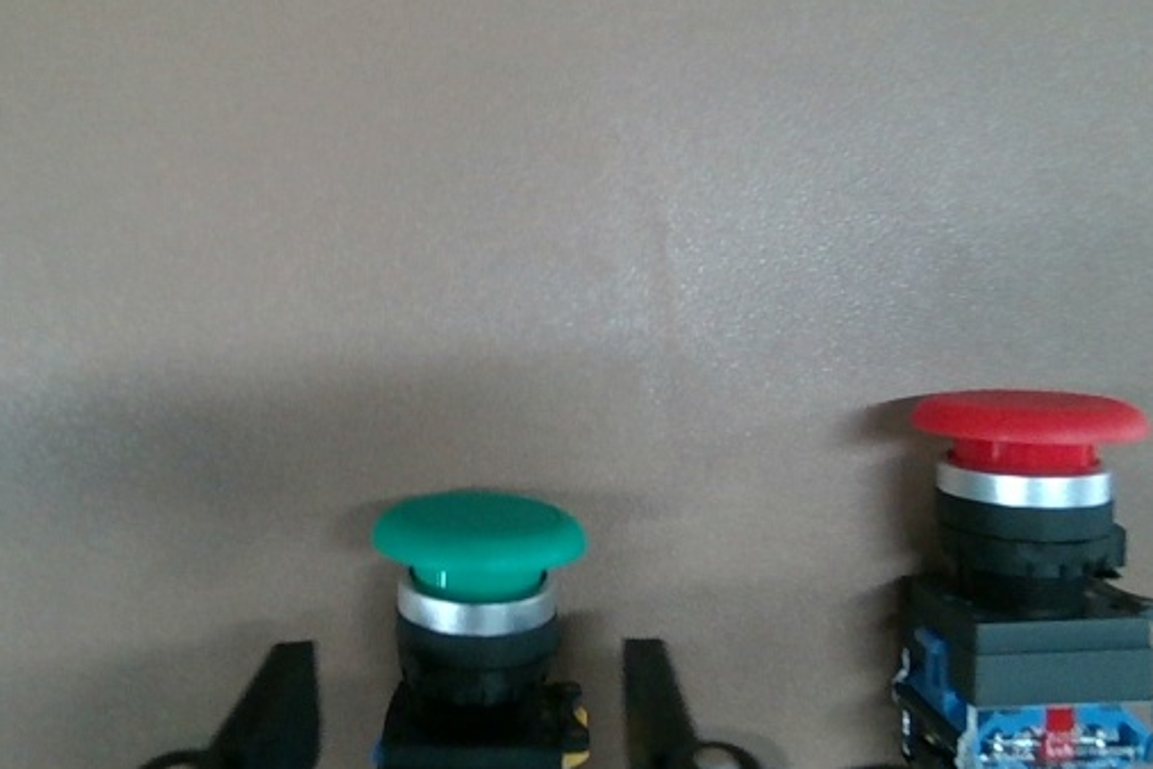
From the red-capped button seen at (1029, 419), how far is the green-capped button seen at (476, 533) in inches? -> 3.9 inches.
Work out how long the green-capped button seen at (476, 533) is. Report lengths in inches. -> 1.5 inches.
